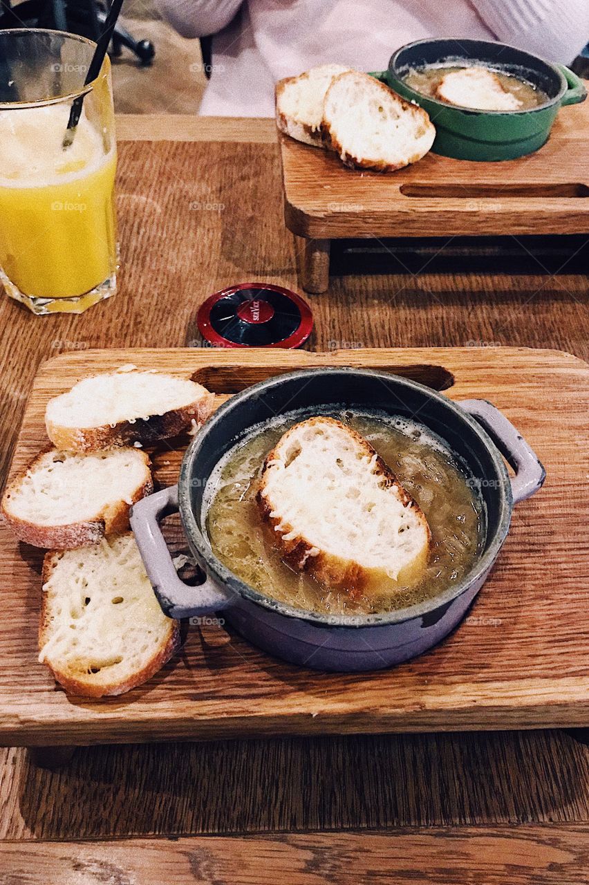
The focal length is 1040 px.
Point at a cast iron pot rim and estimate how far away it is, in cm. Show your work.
Location: (316, 616)
Endpoints: (178, 491), (507, 525)
Size in the image = √((507 − 178)² + (525 − 491)²) = 331 px
Real size ≈ 14.1 cm
Distance from the camera = focal length × real size ÷ size in the image = 1040 × 14.1 ÷ 331 = 44.3 cm
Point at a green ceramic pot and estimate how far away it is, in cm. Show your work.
Location: (485, 124)
Endpoints: (374, 75), (581, 101)
Size in the image = √((581 − 374)² + (101 − 75)²) = 209 px
Real size ≈ 15.7 cm
Distance from the camera = focal length × real size ÷ size in the image = 1040 × 15.7 ÷ 209 = 78.1 cm
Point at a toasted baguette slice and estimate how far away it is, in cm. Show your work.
Location: (342, 511)
Endpoints: (281, 438), (406, 585)
Size in the image = √((406 − 281)² + (585 − 438)²) = 193 px
Real size ≈ 9.0 cm
Distance from the camera = focal length × real size ÷ size in the image = 1040 × 9.0 ÷ 193 = 48.5 cm
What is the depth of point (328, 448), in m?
0.512
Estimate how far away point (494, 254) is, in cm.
83.5
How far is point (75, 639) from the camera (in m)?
0.481
